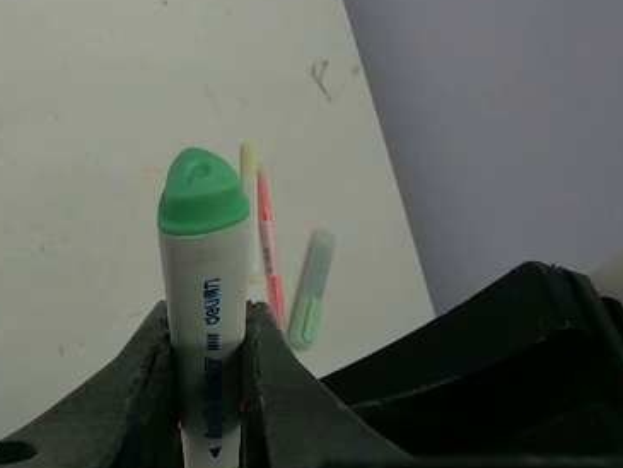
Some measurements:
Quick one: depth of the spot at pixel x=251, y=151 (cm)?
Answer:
58.8 cm.
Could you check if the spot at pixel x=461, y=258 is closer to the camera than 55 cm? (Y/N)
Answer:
N.
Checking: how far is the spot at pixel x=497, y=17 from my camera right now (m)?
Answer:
0.732 m.
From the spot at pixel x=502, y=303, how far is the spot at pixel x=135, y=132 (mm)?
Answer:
387 mm.
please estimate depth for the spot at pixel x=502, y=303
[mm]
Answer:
165 mm.
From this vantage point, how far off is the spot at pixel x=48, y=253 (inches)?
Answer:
16.6 in.
